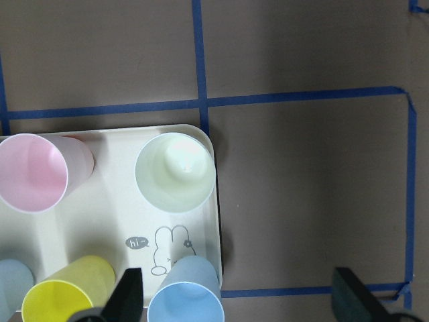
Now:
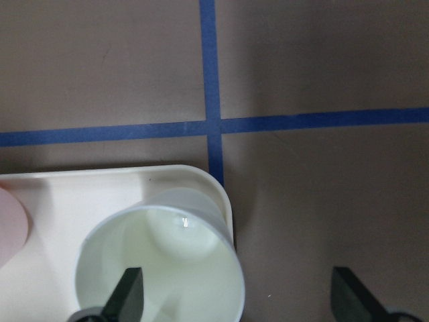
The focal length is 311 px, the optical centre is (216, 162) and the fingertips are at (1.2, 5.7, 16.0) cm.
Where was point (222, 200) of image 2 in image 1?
[208, 145]
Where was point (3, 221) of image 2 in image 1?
[78, 159]
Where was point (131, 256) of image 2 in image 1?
[156, 174]
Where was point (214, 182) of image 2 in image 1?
[203, 134]
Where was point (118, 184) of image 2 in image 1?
[147, 136]
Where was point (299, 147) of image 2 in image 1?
[252, 114]
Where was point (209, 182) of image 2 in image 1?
[201, 134]
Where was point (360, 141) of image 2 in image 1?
[288, 110]
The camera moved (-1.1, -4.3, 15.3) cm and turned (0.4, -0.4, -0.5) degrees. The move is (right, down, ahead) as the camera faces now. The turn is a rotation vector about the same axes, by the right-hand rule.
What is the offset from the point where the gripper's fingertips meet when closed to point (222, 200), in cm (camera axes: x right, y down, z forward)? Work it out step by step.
Match in image 1: (208, 145)
Lens distortion: small
With the camera's turn undone = (208, 145) rotated by (-0.4, 0.4, 0.5) degrees = (210, 147)
Parallax in y = 147 - 200 = -53 px
Pixels from centre = 147 - 162 = -15 px
Depth = (focal length × move down - pixels from centre × move ahead) / parallax = (311 × (-4.3) - (-15) × 15.3) / (-53) = (-1337.3 - (-229.5)) / (-53) = -1107.8 / (-53) = 20.9 cm
Right of the camera = (x - centre x) × depth / focal length = (222 - 216) × 20.9 / 311 = 0.4 cm
Down from the camera = (y - centre y) × depth / focal length = (200 - 162) × 20.9 / 311 = 2.6 cm
Offset = (right, down, depth) - fingertips = (0.4, 2.6, 20.9) - (1.2, 5.7, 16.0) = (-0.8, -3.1, 4.9) cm
If I closed now, would that point be between the fingertips? no
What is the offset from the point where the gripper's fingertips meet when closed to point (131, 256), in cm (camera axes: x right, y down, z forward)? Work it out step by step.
Match in image 1: (156, 174)
Lens distortion: small
With the camera's turn undone = (156, 174) rotated by (-0.4, 0.4, 0.5) degrees = (158, 176)
Parallax in y = 176 - 256 = -80 px
Pixels from centre = 176 - 162 = 14 px
Depth = (focal length × move down - pixels from centre × move ahead) / parallax = (311 × (-4.3) - 14 × 15.3) / (-80) = (-1337.3 - 214.2) / (-80) = -1551.5 / (-80) = 19.4 cm
Right of the camera = (x - centre x) × depth / focal length = (131 - 216) × 19.4 / 311 = -5.3 cm
Down from the camera = (y - centre y) × depth / focal length = (256 - 162) × 19.4 / 311 = 5.9 cm
Offset = (right, down, depth) - fingertips = (-5.3, 5.9, 19.4) - (1.2, 5.7, 16.0) = (-6.5, 0.2, 3.4) cm
If I closed now, would that point be between the fingertips? no
